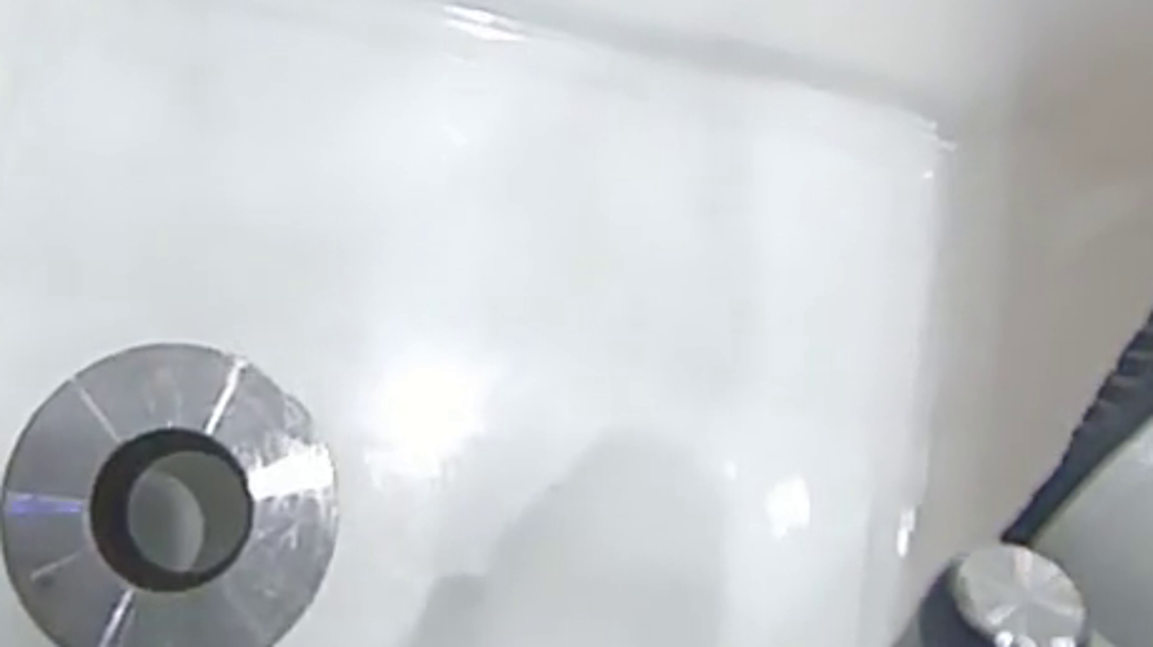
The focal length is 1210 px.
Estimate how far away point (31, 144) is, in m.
0.194
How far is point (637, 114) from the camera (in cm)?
20.8
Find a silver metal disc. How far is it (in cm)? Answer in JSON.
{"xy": [164, 492], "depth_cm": 13.9}
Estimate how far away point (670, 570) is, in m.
0.192
